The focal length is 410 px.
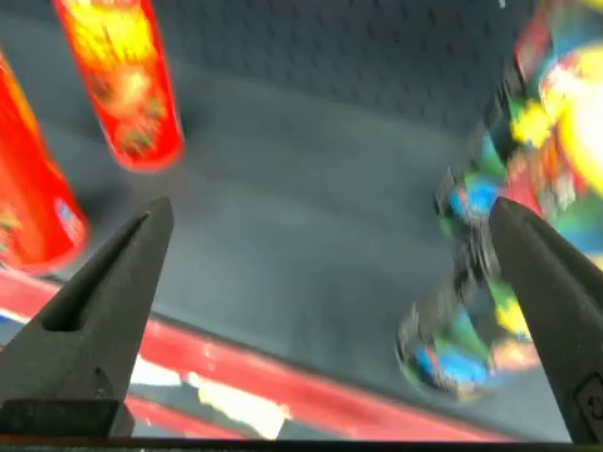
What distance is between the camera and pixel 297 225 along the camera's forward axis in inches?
13.38

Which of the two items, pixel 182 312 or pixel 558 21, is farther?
pixel 182 312

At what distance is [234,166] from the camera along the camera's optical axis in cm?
37.4

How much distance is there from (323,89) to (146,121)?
20.6 centimetres

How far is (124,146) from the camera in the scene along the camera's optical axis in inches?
13.31

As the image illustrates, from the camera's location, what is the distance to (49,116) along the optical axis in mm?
389

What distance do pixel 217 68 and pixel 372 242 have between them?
0.893 ft

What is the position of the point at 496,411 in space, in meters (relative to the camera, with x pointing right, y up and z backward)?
(0.126, -0.120, -0.266)

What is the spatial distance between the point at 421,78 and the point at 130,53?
0.898 ft

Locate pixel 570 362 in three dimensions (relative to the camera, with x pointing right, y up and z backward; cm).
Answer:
(5.6, -2.8, -8.6)

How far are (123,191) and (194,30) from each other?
0.207m

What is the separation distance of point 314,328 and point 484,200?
0.520 ft

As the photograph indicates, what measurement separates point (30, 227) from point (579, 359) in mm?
290

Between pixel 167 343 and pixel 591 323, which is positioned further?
pixel 167 343

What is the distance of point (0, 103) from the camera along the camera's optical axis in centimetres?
20.8

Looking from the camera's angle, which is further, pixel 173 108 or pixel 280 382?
pixel 173 108

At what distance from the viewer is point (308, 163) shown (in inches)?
15.18

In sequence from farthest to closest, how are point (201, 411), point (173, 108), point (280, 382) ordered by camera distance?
point (201, 411) → point (173, 108) → point (280, 382)

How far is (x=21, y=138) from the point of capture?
0.227m

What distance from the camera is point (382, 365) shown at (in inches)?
10.78

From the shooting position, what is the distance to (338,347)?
0.278m

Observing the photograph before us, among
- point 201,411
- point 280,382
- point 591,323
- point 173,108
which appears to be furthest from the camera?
point 201,411

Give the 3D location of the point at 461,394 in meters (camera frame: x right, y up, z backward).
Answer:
(0.098, -0.105, -0.255)
